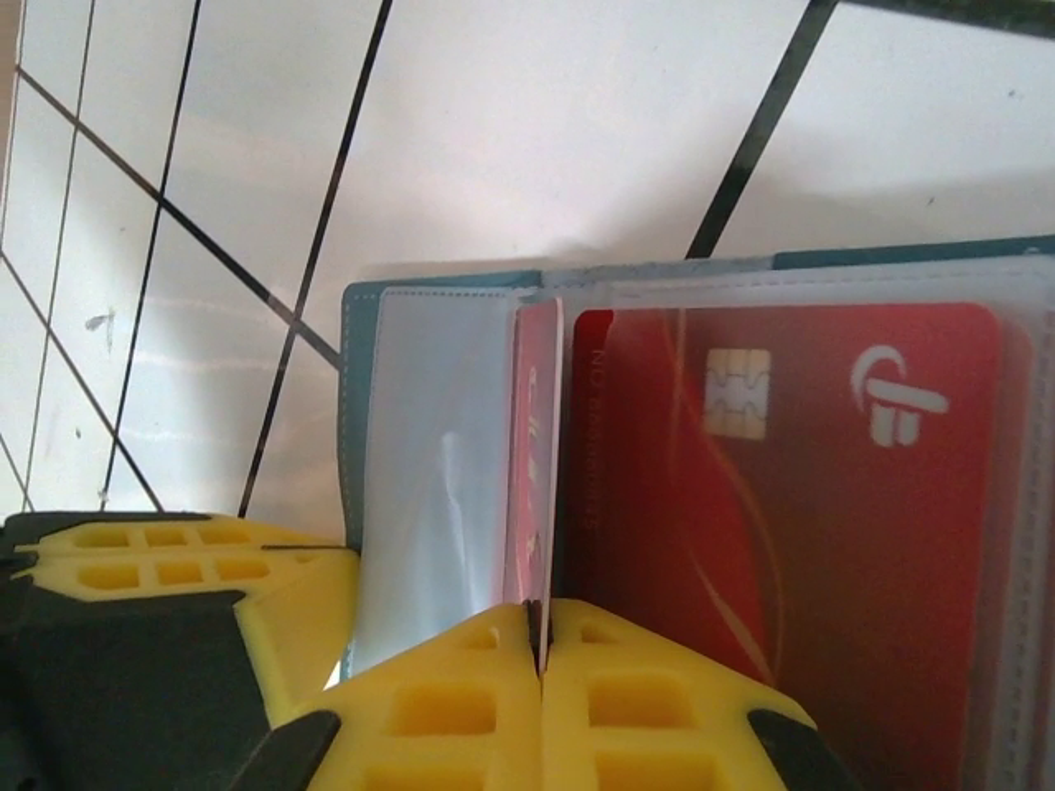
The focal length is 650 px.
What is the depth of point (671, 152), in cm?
10.5
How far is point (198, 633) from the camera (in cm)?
11.5
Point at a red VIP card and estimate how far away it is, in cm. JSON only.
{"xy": [778, 470], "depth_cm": 7.9}
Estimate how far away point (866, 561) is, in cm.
7.2
